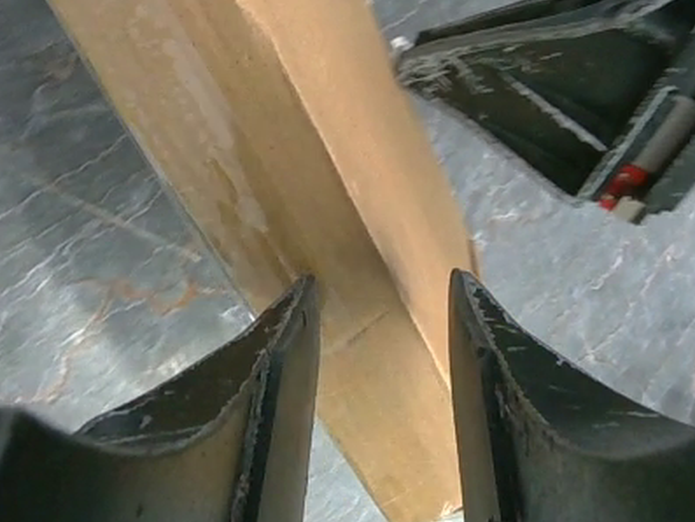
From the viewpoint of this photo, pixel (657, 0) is eighteen centimetres away.
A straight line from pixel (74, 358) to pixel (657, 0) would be twenty centimetres long.
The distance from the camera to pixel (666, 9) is eighteen centimetres.
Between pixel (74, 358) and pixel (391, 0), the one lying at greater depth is pixel (391, 0).
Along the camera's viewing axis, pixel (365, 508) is thirty-one centimetres out.
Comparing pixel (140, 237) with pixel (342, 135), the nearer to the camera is pixel (342, 135).
